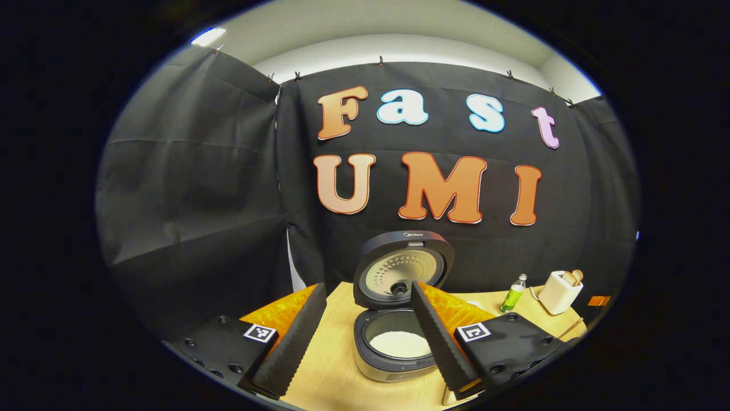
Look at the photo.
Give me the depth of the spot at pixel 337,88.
82.0 cm
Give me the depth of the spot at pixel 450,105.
65.6 cm
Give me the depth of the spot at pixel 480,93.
58.8 cm
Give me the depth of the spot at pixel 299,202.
103.8 cm
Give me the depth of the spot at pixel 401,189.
78.6 cm
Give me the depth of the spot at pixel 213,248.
52.1 cm
